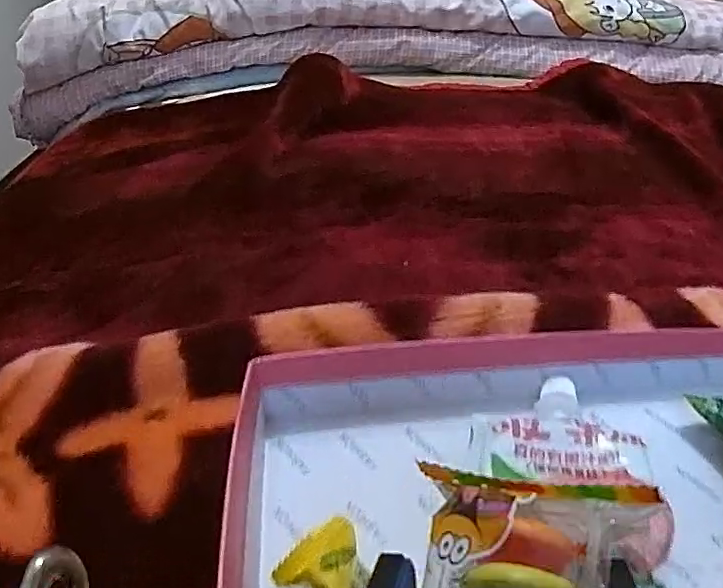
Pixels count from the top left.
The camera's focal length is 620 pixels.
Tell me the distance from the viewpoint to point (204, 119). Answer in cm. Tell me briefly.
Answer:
69.0 centimetres or so.
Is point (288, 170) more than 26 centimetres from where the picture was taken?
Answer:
Yep
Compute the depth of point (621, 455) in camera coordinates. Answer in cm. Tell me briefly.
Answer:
About 18.8 centimetres from the camera.
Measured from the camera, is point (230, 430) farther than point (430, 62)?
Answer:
Nope
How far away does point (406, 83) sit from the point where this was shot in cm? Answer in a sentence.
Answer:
It's about 84.5 centimetres away.
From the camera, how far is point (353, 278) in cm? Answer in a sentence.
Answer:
I'd say 35.5 centimetres.
